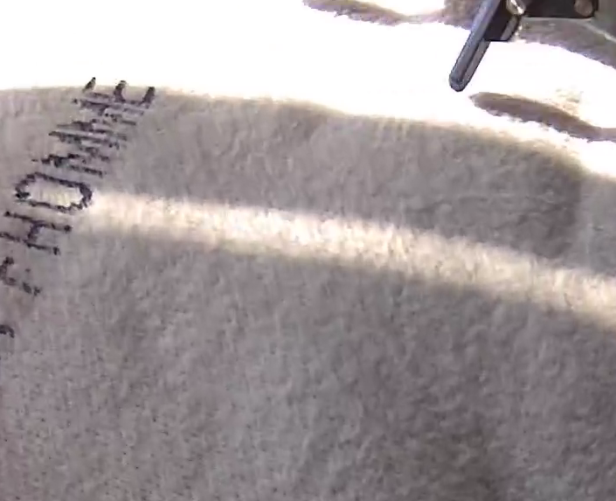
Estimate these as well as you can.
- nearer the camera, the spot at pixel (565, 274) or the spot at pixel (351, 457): spot at pixel (351, 457)
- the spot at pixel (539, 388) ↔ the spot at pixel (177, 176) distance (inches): 6.1
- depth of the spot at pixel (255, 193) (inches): 9.8
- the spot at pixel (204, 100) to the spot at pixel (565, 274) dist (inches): 6.5
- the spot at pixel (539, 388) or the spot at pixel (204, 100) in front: spot at pixel (539, 388)
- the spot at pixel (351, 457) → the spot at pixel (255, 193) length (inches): 4.2
